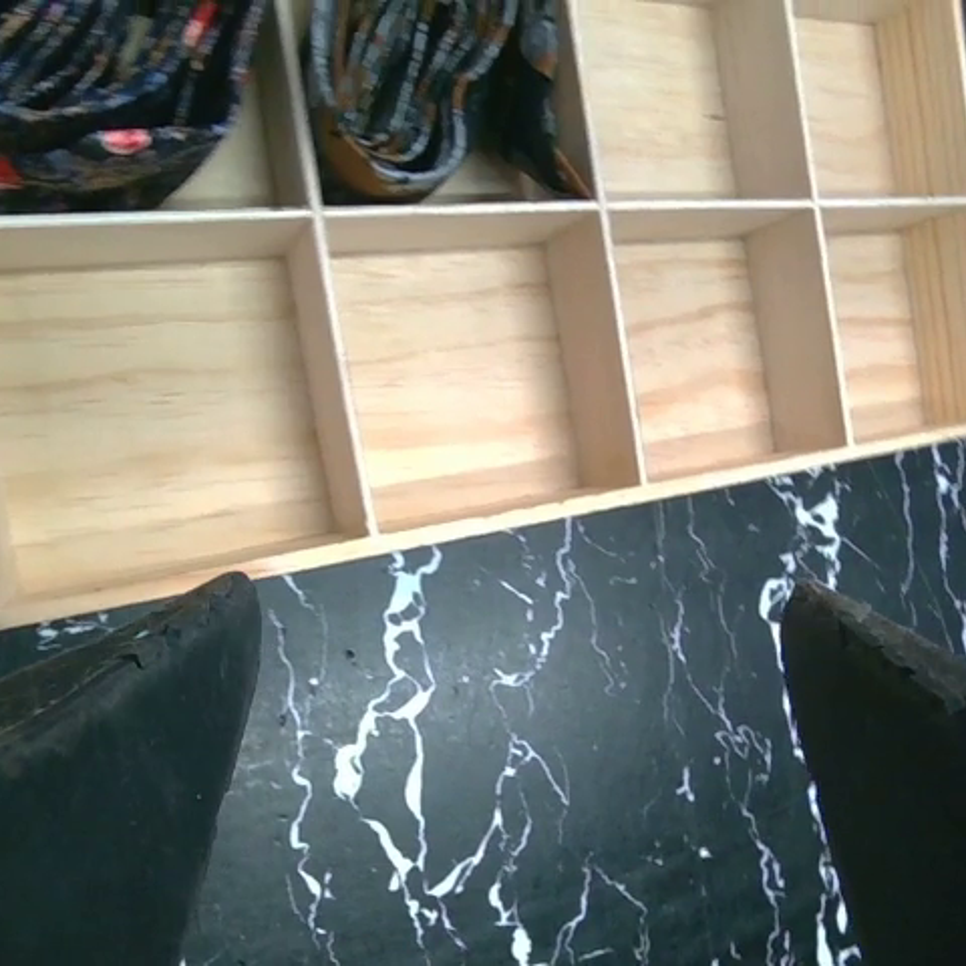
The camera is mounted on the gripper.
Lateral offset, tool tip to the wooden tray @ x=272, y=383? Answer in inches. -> left: 3.6 inches
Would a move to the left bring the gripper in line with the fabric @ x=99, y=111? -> yep
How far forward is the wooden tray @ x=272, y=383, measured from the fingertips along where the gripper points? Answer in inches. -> 6.0 inches
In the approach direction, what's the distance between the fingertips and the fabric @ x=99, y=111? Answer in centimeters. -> 15.2 centimeters
